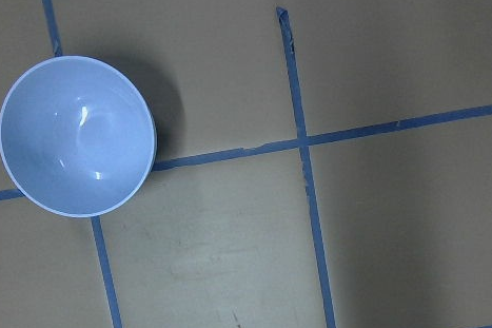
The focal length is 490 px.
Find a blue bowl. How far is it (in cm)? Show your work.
Pixel: (76, 127)
Edge pixels: (22, 190), (130, 82)
Apparent size = sqrt((130 - 22)**2 + (190 - 82)**2) = 153 px
Real size ~ 14.7 cm
Depth = focal length * real size / apparent size = 490 * 14.7 / 153 = 47.1 cm
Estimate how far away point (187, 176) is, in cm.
53.0
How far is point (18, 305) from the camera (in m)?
0.560
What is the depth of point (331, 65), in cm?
50.8
